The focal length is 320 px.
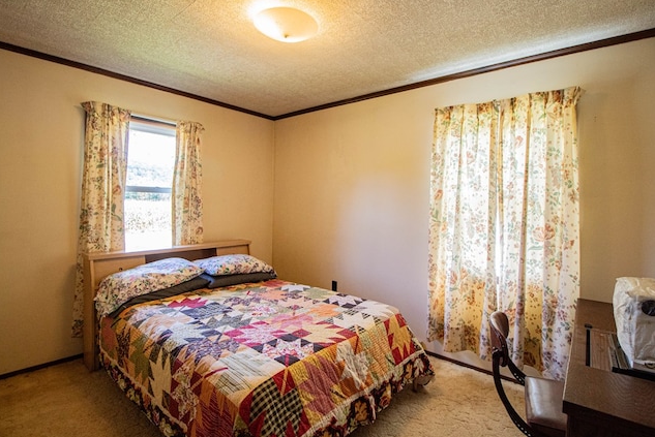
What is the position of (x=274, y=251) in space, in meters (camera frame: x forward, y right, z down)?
(4.33, -0.72, 0.45)

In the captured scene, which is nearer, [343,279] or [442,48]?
[442,48]

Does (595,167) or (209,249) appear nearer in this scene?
(595,167)

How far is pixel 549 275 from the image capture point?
89.1 inches

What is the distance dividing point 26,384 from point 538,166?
4083 mm

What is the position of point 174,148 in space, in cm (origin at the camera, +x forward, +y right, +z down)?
(331, -159, -73)

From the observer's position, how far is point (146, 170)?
3161 millimetres

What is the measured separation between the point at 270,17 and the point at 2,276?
8.86 feet

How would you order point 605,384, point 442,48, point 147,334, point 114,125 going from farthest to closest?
1. point 114,125
2. point 442,48
3. point 147,334
4. point 605,384

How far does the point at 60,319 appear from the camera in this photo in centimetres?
265

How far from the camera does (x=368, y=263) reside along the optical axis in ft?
11.1

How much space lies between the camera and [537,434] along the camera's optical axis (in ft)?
4.48

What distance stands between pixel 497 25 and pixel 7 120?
3521 millimetres

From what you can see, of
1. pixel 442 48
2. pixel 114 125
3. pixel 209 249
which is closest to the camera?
pixel 442 48

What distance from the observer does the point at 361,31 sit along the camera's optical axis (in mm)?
2101

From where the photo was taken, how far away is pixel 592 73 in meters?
2.20

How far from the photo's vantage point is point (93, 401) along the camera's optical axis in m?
2.16

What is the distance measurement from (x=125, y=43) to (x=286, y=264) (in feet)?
9.22

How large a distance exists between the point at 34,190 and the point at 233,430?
2516 mm

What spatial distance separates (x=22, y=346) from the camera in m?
2.49

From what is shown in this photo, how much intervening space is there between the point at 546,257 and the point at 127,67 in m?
3.67

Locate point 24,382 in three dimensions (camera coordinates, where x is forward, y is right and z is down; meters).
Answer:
(2.36, -2.25, 1.22)
